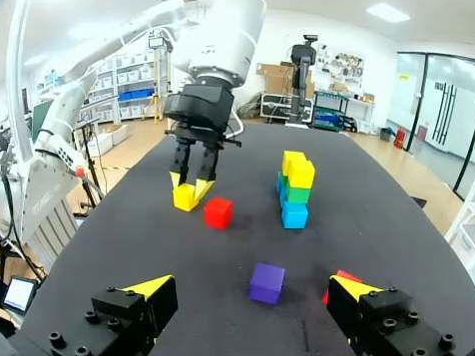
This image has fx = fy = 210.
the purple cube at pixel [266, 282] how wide I'd say 3.0 cm.
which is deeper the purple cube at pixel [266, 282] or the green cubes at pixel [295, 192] The green cubes lies farther out.
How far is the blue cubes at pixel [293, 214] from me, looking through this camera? That's 29.2 cm.
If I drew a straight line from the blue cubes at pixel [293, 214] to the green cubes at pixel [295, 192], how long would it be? They're about 3.1 cm apart.
